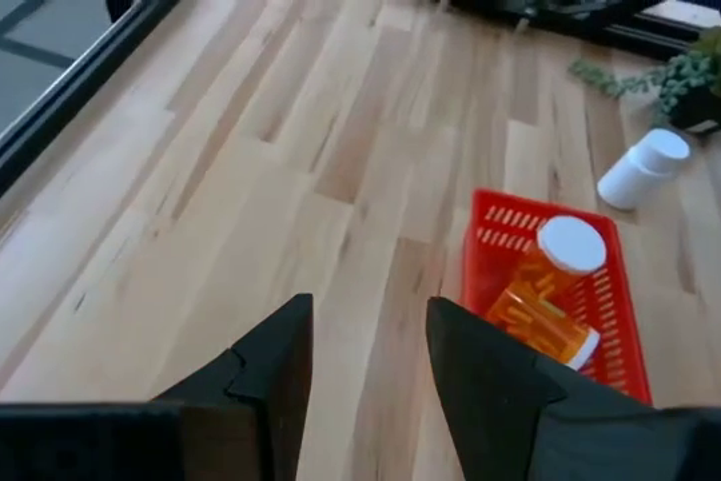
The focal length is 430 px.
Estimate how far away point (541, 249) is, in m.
0.31
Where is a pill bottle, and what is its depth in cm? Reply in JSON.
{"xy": [530, 319], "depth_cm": 30.3}
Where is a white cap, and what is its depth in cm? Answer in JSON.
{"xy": [572, 246], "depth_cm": 30.0}
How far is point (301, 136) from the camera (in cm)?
42.0
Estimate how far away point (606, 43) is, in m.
0.57
